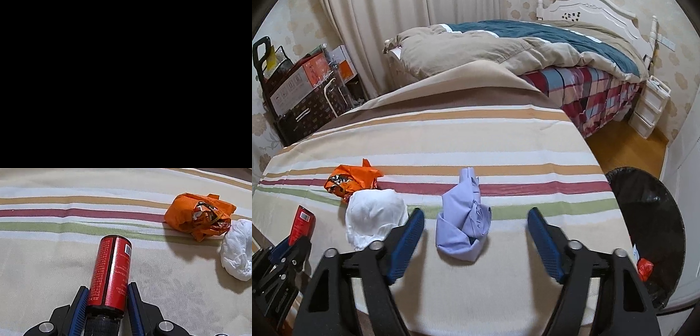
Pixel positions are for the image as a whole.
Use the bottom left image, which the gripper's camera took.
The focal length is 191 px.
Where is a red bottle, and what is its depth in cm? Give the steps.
Pixel: (111, 268)
Edge pixels: (89, 286), (126, 292)
Size in the image = √((126 - 89)² + (292 - 286)²) = 37 px
Actual size ≈ 2.2 cm
Depth = focal length × actual size / size in the image = 191 × 2.2 / 37 = 11.4 cm
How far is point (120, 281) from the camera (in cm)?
11.0
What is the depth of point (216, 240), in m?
0.16
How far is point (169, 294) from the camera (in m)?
0.13
